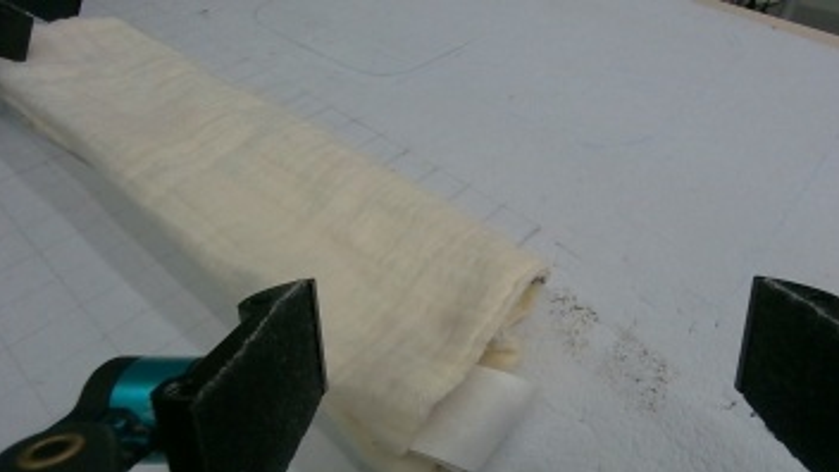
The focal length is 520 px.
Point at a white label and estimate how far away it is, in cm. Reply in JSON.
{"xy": [473, 423], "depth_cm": 15.1}
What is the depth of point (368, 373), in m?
0.15
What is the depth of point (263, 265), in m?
0.17
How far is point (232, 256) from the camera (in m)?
0.17
